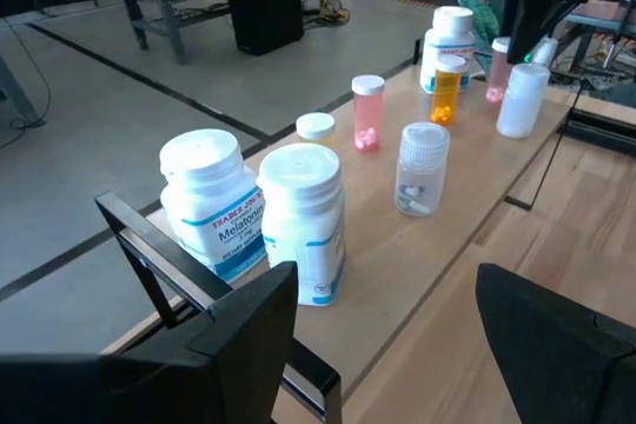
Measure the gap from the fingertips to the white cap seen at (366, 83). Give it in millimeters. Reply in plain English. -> Straight-line range from the fingertips to the white cap seen at (366, 83): 240 mm.
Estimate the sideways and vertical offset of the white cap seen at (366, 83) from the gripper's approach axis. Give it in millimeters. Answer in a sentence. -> To line the gripper up with the white cap seen at (366, 83) in its own frame, it should move 6 mm to the left and 51 mm up.
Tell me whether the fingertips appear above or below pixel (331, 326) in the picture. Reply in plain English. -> The fingertips appear above pixel (331, 326) in the picture.
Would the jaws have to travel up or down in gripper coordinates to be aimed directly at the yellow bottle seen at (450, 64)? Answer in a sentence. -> In the gripper's own frame, the vertical direction toward the yellow bottle seen at (450, 64) is up.
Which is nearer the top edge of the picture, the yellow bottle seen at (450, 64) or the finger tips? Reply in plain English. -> The yellow bottle seen at (450, 64) is closer to the top edge than the finger tips.
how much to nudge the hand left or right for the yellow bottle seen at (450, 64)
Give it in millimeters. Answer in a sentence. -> I need to move sideways to line up with the yellow bottle seen at (450, 64), and the move is 72 mm to the right.
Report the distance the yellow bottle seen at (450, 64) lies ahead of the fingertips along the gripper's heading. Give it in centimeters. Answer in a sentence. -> Only counting the approach direction, the yellow bottle seen at (450, 64) is forward of the fingertip plane by 28.2 cm.
